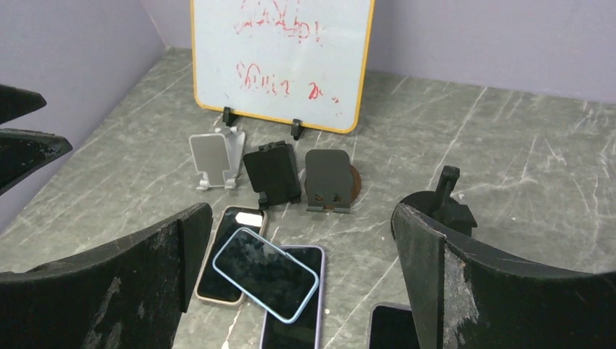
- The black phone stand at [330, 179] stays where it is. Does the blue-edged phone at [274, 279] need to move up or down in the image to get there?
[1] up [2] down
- 1
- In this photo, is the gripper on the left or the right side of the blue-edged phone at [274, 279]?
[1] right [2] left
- 1
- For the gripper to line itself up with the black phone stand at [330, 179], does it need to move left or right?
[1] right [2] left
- 1
